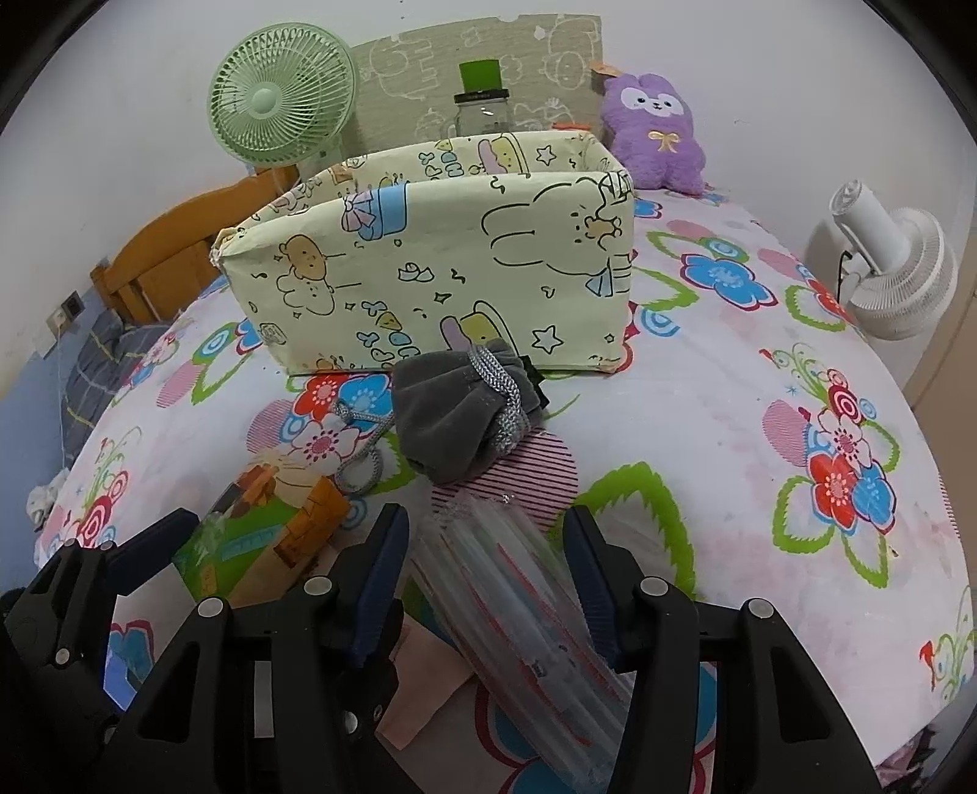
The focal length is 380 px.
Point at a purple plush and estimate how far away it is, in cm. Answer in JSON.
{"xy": [646, 114], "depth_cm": 33.5}
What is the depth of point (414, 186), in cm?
11.4
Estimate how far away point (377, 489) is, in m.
0.152
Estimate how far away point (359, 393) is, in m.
0.190
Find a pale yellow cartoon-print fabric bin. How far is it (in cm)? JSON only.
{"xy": [452, 244], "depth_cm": 13.1}
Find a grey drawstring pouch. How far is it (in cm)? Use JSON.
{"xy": [463, 409], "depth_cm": 13.2}
